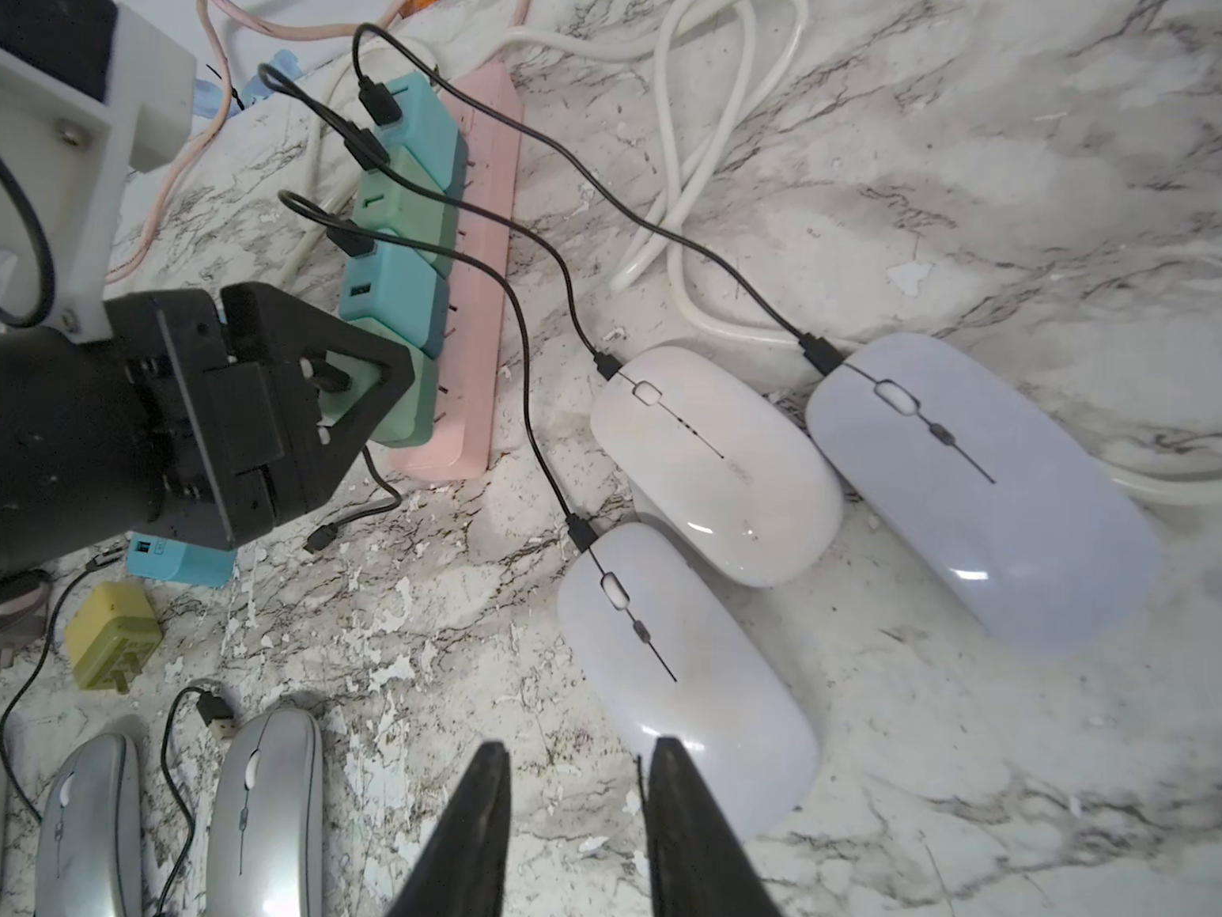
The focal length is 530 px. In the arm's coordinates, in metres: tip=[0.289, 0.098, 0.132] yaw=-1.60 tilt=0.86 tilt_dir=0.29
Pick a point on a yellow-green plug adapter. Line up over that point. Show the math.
Yellow-green plug adapter: pixel (114, 633)
Where the gripper would land: (668, 726)
Error right in the image: about -0.312 m
Error up in the image: about 0.034 m
Image right, in the arm's axes = (cos(yaw), sin(yaw)) = (cos(-1.60), sin(-1.60)) = (-0.029, -1.000)
Image up, in the arm's axes = (-sin(yaw), cos(yaw)) = (1.000, -0.029)
Move = error right * image right + error up * image up = -0.312 * (-0.029, -1.000) + 0.034 * (1.000, -0.029) = (0.043, 0.311) m
Target = tip + move = (0.289, 0.098) + (0.043, 0.311) = (0.332, 0.409) m
Length of the move = sqrt(0.043^2 + 0.311^2) = 0.314 m
Already lined up (within 0.02 m)? 0.314 >= 0.02, so no
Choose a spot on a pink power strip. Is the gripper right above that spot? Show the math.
Pink power strip: pixel (475, 329)
Where the gripper would land: (668, 726)
Error right in the image: about -0.083 m
Error up in the image: about 0.164 m
Image right, in the arm's axes = (cos(yaw), sin(yaw)) = (cos(-1.60), sin(-1.60)) = (-0.029, -1.000)
Image up, in the arm's axes = (-sin(yaw), cos(yaw)) = (1.000, -0.029)
Move = error right * image right + error up * image up = -0.083 * (-0.029, -1.000) + 0.164 * (1.000, -0.029) = (0.166, 0.078) m
Target = tip + move = (0.289, 0.098) + (0.166, 0.078) = (0.455, 0.176) m
Length of the move = sqrt(0.166^2 + 0.078^2) = 0.183 m
Lined up (within 0.02 m)? 0.183 >= 0.02, so no
